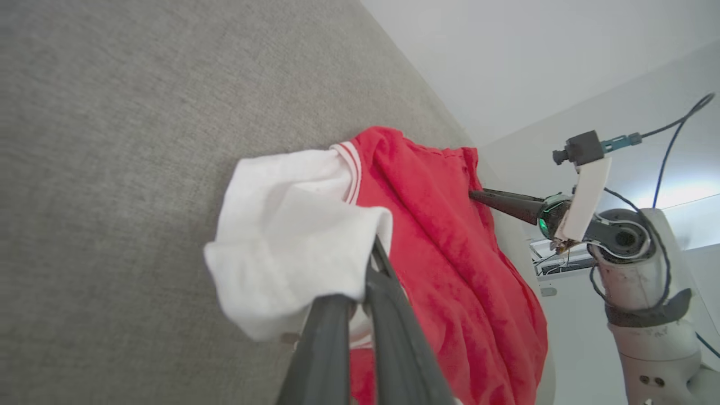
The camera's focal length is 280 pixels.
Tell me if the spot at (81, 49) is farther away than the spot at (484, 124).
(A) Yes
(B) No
B
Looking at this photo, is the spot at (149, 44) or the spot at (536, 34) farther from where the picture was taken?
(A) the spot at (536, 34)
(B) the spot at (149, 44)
A
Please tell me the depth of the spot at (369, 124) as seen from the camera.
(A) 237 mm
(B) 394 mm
A
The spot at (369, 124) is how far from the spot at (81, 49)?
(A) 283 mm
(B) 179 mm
B
